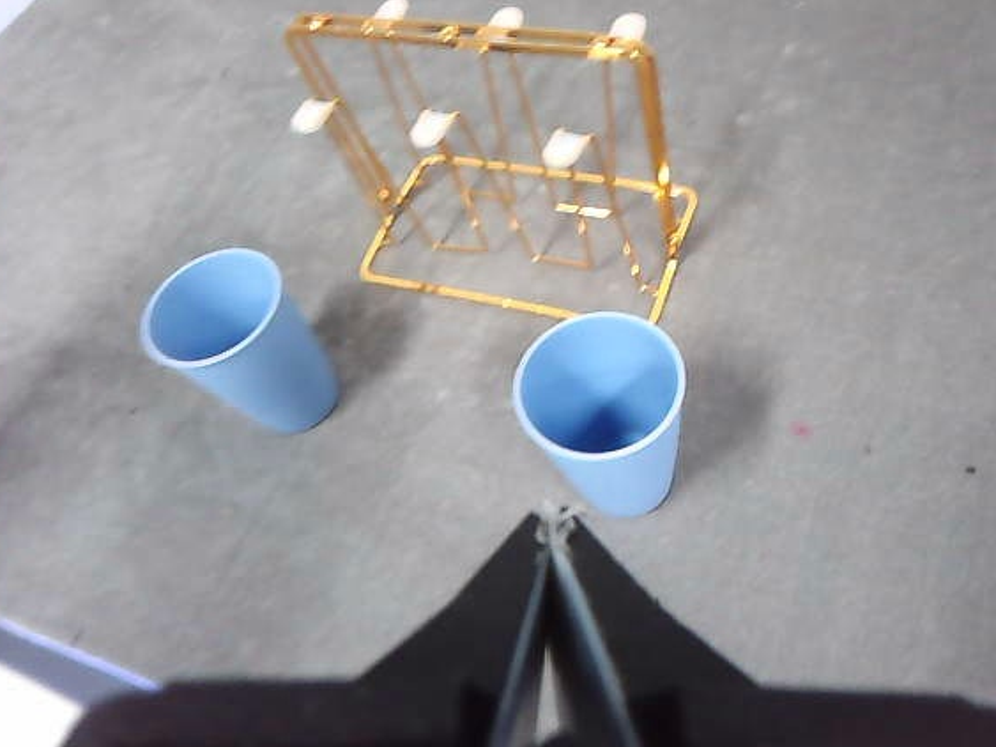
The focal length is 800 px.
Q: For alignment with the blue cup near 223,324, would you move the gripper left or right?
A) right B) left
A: B
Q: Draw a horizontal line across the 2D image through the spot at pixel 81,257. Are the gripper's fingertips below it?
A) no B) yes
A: B
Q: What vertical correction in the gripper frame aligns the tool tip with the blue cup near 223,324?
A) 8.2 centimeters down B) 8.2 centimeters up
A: A
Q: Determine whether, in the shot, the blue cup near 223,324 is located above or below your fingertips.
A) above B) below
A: A
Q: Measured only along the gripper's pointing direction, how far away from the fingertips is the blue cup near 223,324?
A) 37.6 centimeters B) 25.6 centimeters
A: A
